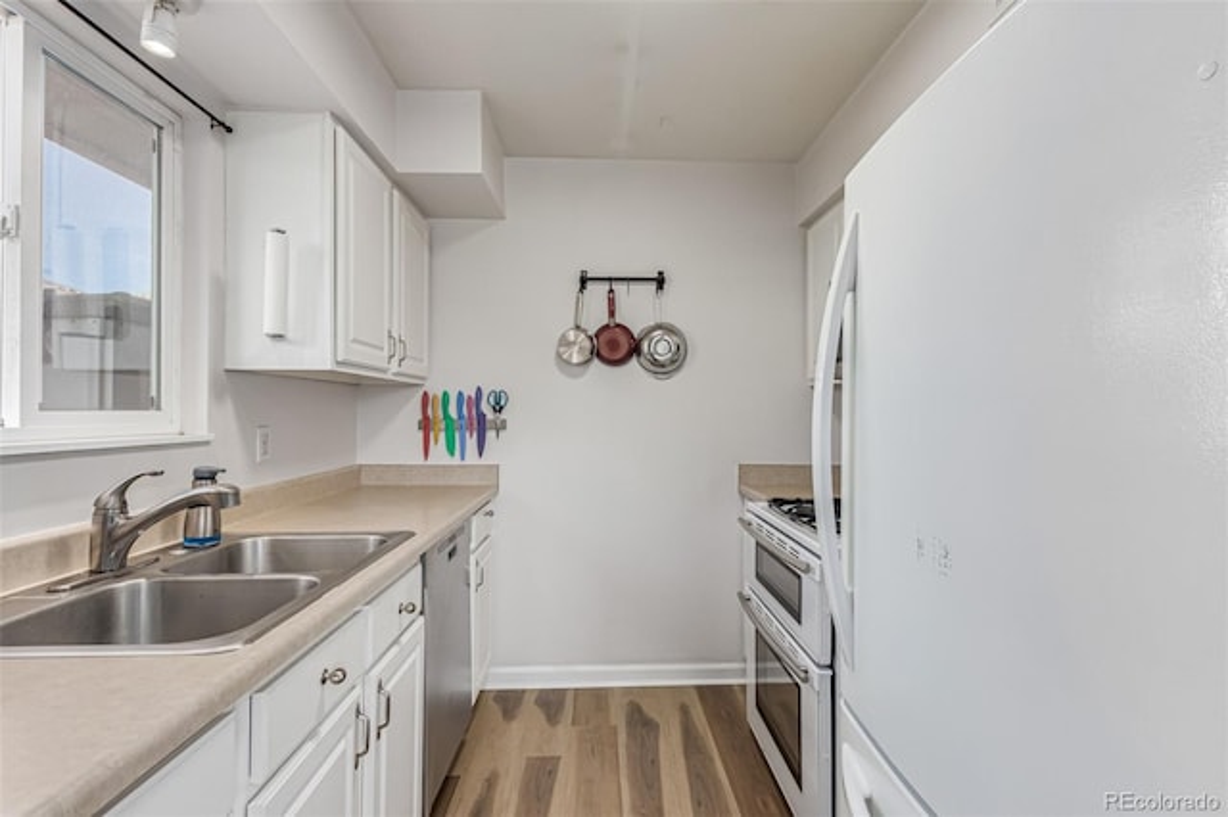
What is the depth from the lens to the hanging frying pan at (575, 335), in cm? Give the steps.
Edge pixels: (578, 290), (573, 367)
Physical size across the line of sight ≈ 36.0 cm
Size in pixels = √((578 - 573)² + (367 - 290)²) = 77 px
Focal length ≈ 600 px
Distance from the camera = focal length · physical size / size in pixels = 600 · 36.0 / 77 = 280.5 cm
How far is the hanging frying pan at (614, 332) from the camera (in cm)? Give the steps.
Edge pixels: (607, 291), (634, 353)
Physical size across the line of sight ≈ 31.6 cm
Size in pixels = √((634 - 607)² + (353 - 291)²) = 68 px
Distance from the camera = focal length · physical size / size in pixels = 600 · 31.6 / 68 = 278.8 cm
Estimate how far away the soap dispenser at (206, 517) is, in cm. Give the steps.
Edge pixels: (205, 465), (201, 548)
Physical size across the line of sight ≈ 20.9 cm
Size in pixels = √((205 - 201)² + (548 - 465)²) = 83 px
Distance from the camera = focal length · physical size / size in pixels = 600 · 20.9 / 83 = 151.1 cm
